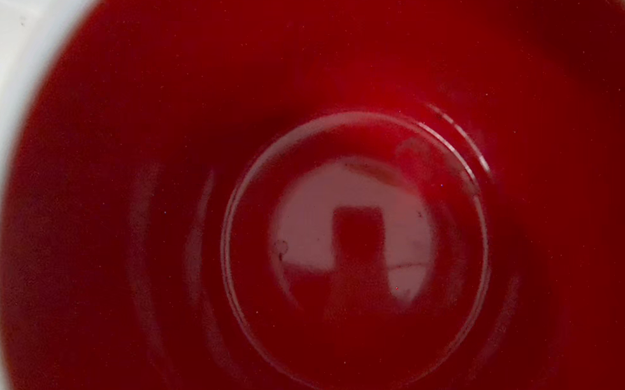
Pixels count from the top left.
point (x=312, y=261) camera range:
11.8 cm
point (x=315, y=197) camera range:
12.0 cm
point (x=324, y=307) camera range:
11.6 cm
